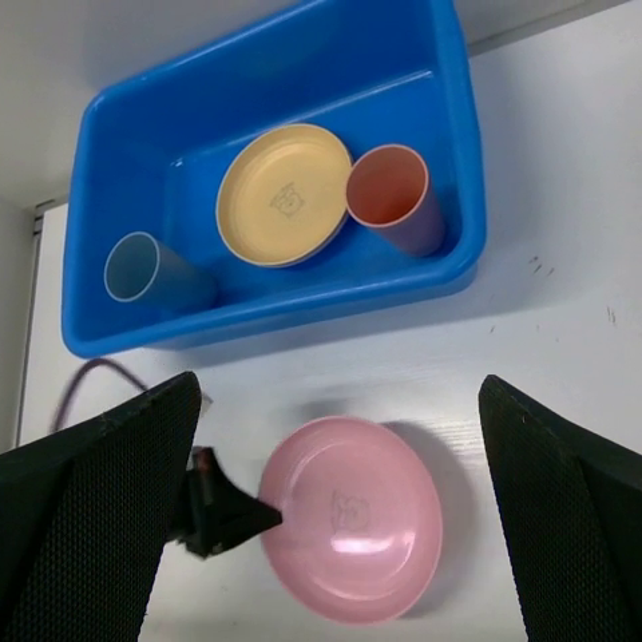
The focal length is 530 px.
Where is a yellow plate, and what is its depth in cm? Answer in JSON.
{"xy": [282, 193], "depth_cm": 70.3}
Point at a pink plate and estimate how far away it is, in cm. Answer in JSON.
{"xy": [353, 551], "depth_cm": 55.0}
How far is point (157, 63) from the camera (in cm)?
68.0
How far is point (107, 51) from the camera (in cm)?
65.4
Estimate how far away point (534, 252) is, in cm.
57.2
